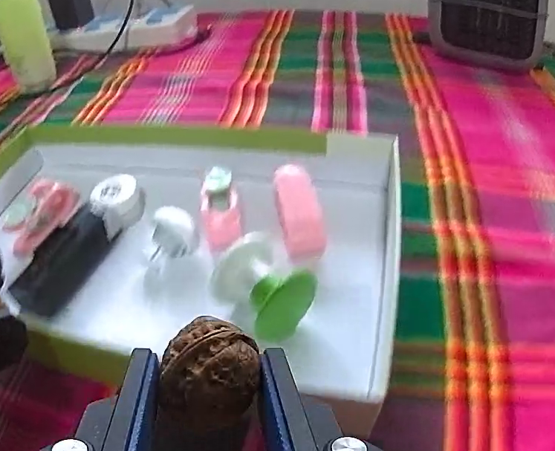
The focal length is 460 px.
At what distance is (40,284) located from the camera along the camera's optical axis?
0.617 ft

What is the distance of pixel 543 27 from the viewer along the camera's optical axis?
35.1 centimetres

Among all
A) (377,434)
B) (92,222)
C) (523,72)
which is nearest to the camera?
(377,434)

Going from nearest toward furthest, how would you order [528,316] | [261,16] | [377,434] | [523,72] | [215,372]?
[215,372] → [377,434] → [528,316] → [523,72] → [261,16]

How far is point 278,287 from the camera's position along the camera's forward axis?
16.9 cm

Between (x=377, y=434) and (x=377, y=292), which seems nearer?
(x=377, y=434)

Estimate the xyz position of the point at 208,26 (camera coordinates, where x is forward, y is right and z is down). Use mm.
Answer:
(508, -76, -240)

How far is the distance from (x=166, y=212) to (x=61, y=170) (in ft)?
0.411

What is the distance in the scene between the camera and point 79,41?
0.470 metres

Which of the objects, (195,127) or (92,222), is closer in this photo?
(92,222)

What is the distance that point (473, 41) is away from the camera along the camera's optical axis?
1.251 ft

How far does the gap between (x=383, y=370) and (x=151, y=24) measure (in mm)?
450

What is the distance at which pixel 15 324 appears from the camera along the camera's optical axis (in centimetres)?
12.8

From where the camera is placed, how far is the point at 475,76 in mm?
382

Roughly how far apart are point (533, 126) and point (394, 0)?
35.2 cm

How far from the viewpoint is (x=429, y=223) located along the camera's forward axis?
0.783 ft

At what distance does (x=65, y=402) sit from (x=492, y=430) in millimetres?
175

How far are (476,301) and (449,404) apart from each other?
0.055 meters

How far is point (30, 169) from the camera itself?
0.284 metres

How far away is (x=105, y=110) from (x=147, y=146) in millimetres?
121

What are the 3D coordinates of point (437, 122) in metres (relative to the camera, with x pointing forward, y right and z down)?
(0.315, 0.118, -0.075)

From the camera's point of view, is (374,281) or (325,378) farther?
(374,281)

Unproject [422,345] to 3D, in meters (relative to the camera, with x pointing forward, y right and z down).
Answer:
(0.184, 0.063, 0.049)
